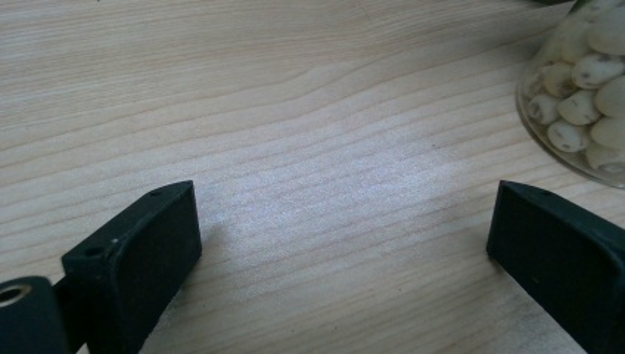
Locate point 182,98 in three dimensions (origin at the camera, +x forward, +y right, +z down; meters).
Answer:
(0.144, -0.058, -0.035)

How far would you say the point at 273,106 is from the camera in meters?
0.145

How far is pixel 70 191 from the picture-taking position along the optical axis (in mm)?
125

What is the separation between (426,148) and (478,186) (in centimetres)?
2.6

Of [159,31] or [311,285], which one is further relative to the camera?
[159,31]

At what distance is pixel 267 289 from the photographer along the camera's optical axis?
11.2 cm

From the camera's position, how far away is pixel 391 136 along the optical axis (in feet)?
0.466

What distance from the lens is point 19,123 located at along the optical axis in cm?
14.0

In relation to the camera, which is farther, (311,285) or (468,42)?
(468,42)

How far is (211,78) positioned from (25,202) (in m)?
0.089

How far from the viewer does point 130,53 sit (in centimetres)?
15.6

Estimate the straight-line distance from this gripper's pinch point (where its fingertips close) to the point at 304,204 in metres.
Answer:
0.020

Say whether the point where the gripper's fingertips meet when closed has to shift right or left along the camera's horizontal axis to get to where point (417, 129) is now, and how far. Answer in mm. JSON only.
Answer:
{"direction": "right", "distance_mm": 38}

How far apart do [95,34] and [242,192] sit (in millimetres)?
123

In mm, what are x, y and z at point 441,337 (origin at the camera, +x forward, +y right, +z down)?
(107, 44, 54)

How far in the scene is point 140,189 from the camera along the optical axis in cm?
12.6

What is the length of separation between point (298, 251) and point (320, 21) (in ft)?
0.412

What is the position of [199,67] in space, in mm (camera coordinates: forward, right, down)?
(153, -53, -53)

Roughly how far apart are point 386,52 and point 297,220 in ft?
0.330

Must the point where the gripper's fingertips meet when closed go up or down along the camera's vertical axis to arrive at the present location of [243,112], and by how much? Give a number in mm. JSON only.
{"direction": "up", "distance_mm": 35}

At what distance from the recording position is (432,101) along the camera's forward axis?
5.96 inches

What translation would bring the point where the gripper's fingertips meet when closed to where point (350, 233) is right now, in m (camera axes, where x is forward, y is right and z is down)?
(0.010, 0.004, 0.015)

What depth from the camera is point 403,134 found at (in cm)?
14.2

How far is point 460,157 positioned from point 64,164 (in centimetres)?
16.7
